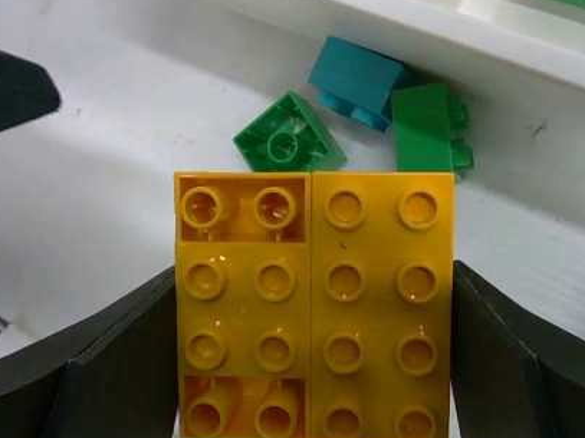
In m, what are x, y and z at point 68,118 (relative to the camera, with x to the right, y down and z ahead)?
(-0.114, -0.051, 0.296)

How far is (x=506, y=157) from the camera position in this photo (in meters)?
0.208

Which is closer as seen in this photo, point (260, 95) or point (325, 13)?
point (325, 13)

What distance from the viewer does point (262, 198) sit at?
123 millimetres

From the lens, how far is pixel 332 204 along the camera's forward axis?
124 mm

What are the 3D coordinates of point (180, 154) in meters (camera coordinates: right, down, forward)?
(-0.052, -0.030, 0.267)

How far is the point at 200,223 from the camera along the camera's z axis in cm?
12.7

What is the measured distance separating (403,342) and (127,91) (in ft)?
0.696

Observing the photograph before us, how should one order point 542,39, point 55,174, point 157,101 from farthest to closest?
point 55,174 → point 157,101 → point 542,39

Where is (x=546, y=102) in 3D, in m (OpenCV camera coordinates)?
(0.080, -0.037, 0.172)

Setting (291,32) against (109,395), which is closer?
(109,395)

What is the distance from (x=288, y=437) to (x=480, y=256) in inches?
4.59

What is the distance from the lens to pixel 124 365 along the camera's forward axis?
101 millimetres

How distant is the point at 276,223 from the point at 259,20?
15.6 centimetres

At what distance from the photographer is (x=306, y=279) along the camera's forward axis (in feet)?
0.408

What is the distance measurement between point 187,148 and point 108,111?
51 mm

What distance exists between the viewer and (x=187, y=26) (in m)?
0.269

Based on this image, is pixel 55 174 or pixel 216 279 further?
pixel 55 174

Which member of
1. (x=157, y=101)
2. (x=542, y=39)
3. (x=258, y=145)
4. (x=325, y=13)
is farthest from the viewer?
(x=157, y=101)

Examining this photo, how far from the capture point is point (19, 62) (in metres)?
0.158

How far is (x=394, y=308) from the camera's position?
0.122 meters

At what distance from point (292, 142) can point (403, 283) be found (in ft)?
0.391
